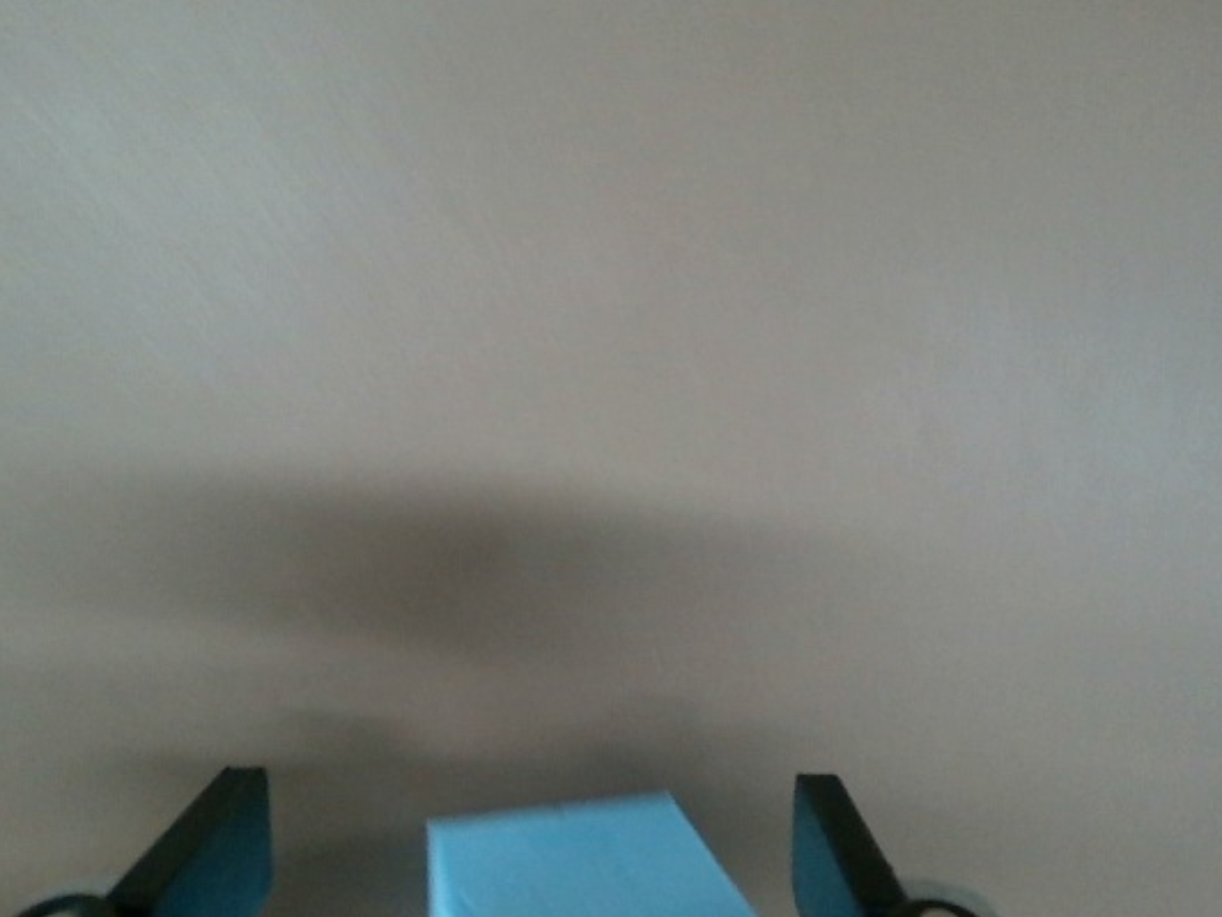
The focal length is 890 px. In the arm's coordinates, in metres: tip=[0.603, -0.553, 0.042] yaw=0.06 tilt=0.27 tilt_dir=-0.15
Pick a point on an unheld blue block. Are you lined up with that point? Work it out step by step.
Unheld blue block: pixel (598, 897)
Spot straight below the gripper: (504, 716)
Gap right in the image ≈ 0.007 m
Gap up in the image ≈ -0.013 m
Image right, in the arm's axes = (cos(yaw), sin(yaw)) = (cos(0.06), sin(0.06)) = (0.998, 0.060)
Image up, in the arm's axes = (-sin(yaw), cos(yaw)) = (-0.060, 0.998)
Move = gap right · image right + gap up · image up = 0.007 · (0.998, 0.060) + (-0.013) · (-0.060, 0.998) = (0.008, -0.013) m
Goal = tip + move = (0.603, -0.553) + (0.008, -0.013) = (0.611, -0.566) m
Length of the move = √(0.008² + (-0.013)²) = 0.015 m
Lined up (within 0.02 m)? 0.015 < 0.02, so yes
